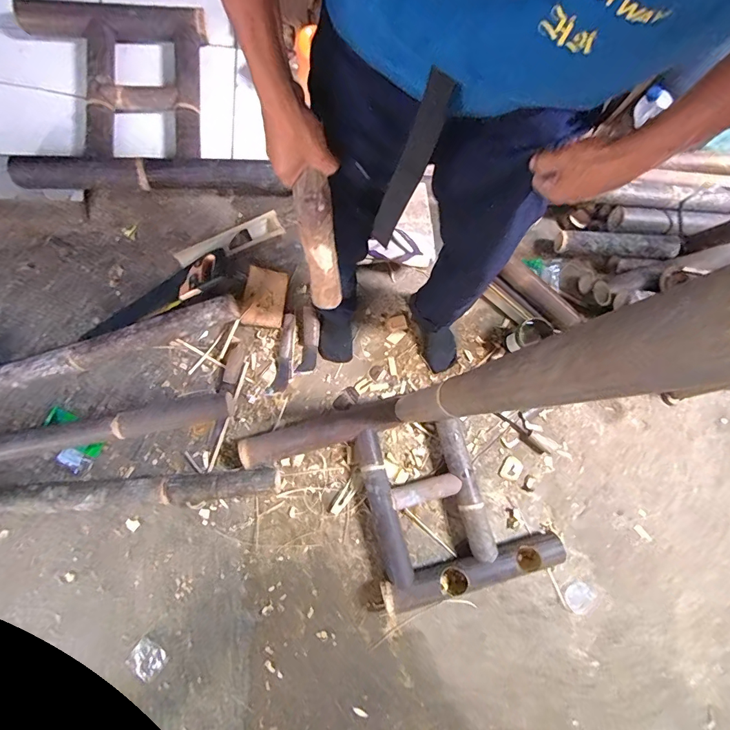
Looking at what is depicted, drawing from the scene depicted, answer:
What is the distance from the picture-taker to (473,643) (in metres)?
1.07

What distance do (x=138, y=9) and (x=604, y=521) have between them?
194.4cm

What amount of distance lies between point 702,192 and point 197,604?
5.869 feet

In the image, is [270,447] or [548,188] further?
[270,447]

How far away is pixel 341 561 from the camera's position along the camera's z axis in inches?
42.68

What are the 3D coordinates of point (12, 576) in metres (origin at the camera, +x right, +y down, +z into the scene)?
(-0.832, 0.500, 0.958)

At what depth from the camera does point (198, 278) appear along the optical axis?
105.4cm

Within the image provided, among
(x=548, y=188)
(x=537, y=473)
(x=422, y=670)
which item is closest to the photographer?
(x=548, y=188)

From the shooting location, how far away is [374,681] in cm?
102.6

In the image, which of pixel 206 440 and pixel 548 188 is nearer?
pixel 548 188

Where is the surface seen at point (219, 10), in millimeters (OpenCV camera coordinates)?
(-416, -1013, 1157)

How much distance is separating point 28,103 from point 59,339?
623 mm

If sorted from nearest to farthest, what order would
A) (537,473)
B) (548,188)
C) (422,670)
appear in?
1. (548,188)
2. (422,670)
3. (537,473)

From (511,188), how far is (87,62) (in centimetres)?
119.6

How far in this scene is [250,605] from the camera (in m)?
1.03

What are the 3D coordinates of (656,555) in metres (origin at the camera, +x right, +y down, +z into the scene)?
(0.856, 0.558, 1.190)

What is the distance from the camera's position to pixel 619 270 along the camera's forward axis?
49.51 inches

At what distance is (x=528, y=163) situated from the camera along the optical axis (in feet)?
1.75

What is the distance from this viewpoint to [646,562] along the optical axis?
3.885 feet

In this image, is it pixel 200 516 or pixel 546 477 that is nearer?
pixel 200 516

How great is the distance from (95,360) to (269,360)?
426 millimetres

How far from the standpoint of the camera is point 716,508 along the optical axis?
1233 mm

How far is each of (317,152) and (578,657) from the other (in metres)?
1.35
